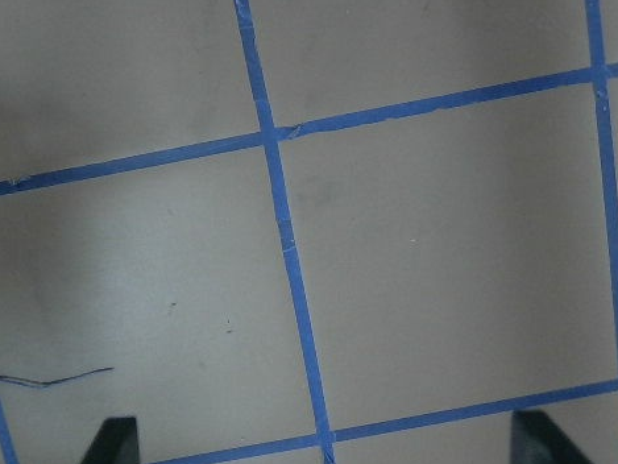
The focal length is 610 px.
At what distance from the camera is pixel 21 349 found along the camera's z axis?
0.460 meters

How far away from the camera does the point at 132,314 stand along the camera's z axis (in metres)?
0.460

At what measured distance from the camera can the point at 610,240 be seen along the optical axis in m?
0.471

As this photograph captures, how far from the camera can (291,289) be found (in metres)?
0.464

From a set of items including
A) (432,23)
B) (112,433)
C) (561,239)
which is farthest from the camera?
(561,239)

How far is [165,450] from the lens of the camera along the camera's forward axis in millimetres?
486

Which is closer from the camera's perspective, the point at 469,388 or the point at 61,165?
the point at 61,165

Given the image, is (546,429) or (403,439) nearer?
(546,429)

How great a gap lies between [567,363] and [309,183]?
9.68 inches

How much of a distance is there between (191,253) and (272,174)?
8.4 cm

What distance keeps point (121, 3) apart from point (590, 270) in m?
0.394

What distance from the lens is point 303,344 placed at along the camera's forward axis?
0.474 meters

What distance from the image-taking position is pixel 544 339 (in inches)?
19.11

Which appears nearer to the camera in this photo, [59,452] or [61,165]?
[61,165]

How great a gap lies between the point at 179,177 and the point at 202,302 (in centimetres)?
9.6

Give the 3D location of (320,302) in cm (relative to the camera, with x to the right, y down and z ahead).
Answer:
(0.9, 5.3, 46.8)

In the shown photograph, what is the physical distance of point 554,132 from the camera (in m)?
0.451

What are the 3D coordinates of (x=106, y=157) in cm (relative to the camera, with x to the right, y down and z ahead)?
(-14.6, -5.4, 43.3)

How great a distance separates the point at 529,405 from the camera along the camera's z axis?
497 mm

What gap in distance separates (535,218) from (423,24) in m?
0.165

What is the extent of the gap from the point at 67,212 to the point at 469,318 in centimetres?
31.1

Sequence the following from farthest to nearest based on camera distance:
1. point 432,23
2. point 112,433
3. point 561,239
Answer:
point 561,239 > point 432,23 > point 112,433

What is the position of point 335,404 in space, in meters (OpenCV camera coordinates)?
(0.020, 0.134, 0.486)
